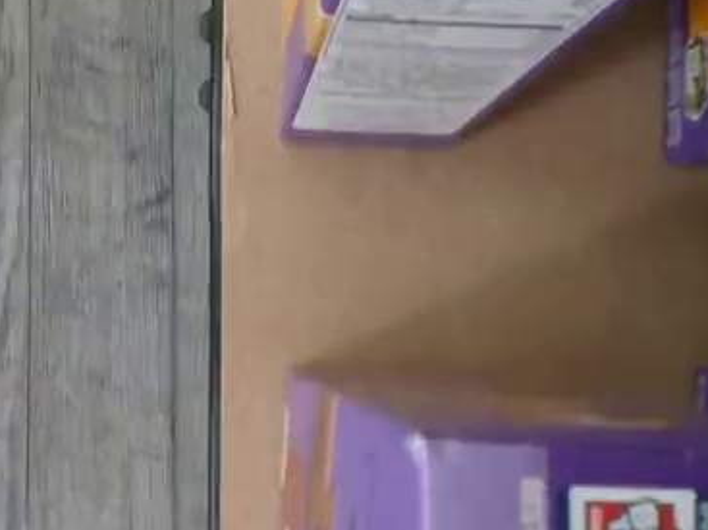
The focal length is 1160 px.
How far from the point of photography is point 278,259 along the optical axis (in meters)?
0.317

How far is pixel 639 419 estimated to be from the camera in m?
0.140

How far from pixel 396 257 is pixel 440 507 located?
20.6cm

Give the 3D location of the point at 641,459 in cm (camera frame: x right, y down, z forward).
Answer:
(2.9, 1.9, 11.8)

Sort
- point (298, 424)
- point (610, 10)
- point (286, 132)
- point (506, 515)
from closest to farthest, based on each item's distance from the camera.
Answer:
point (506, 515) < point (610, 10) < point (298, 424) < point (286, 132)

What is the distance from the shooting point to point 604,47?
32.8 cm

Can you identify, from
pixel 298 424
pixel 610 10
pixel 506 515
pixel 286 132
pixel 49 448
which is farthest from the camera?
pixel 49 448

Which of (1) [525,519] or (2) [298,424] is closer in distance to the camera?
(1) [525,519]

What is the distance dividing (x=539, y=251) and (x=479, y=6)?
0.148m

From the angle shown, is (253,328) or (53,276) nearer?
(253,328)

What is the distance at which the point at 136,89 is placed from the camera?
382 millimetres

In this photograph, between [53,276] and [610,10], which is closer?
[610,10]

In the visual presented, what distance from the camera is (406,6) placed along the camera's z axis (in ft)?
0.606

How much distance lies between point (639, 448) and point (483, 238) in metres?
0.206

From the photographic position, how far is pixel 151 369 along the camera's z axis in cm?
37.7

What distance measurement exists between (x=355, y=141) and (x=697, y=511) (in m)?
0.210

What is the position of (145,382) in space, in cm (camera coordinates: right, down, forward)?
(-6.8, 3.9, 37.7)

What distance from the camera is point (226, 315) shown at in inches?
12.41

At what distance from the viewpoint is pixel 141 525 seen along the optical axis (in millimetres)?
374

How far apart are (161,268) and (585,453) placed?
0.276 m

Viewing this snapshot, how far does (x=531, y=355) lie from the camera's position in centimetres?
32.2

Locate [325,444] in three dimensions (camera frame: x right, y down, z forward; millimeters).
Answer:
(-5, 31, 199)

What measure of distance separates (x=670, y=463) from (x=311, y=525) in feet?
0.346
